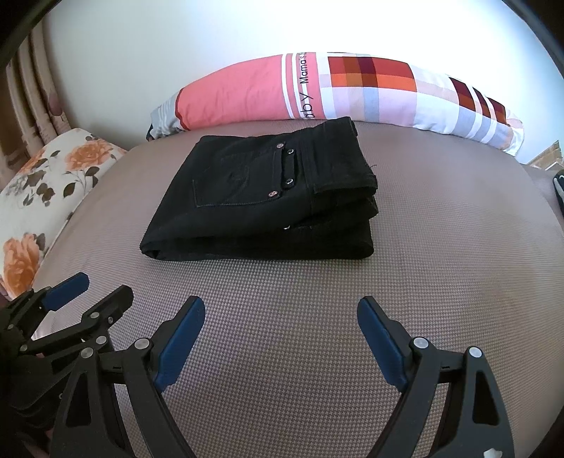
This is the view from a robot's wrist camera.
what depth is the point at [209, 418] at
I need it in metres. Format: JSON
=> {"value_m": 0.119}
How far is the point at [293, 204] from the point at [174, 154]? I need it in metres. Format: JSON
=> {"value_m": 0.370}
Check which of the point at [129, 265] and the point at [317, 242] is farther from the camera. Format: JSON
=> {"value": "point at [129, 265]"}
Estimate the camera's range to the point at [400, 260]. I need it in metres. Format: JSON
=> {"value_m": 0.188}
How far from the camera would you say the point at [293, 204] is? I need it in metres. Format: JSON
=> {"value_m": 0.183}
